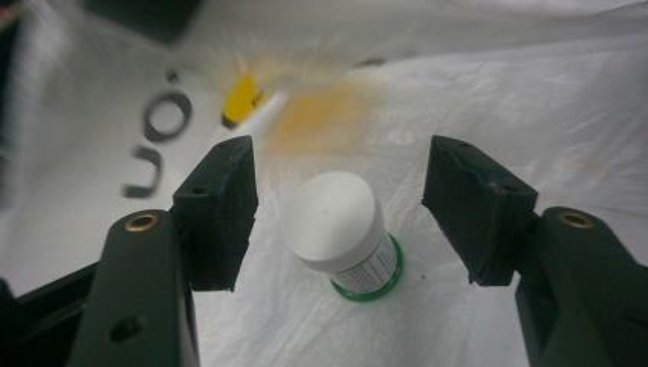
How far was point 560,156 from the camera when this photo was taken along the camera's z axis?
6.37 inches

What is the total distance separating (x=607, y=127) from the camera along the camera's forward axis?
0.161m

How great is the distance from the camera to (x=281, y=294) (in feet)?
0.581

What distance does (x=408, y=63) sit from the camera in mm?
243

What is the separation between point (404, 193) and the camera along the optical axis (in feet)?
0.603

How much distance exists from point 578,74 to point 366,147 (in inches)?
4.92

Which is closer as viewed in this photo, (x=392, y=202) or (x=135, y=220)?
(x=135, y=220)

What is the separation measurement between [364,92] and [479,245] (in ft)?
0.579

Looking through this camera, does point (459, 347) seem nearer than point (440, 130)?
Yes

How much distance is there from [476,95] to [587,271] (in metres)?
0.164

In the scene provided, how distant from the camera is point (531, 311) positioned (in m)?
0.074

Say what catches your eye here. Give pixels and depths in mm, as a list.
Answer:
- small bottle (344, 230): 122 mm

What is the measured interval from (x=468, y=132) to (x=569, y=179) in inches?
2.19

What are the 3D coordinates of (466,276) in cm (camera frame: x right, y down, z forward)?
(6.4, 4.1, 14.8)

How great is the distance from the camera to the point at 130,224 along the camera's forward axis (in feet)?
0.247

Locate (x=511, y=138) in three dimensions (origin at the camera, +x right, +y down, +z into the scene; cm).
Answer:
(10.0, -2.5, 17.8)

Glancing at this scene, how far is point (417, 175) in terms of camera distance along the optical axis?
0.187 m

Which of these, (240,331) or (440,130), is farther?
(440,130)
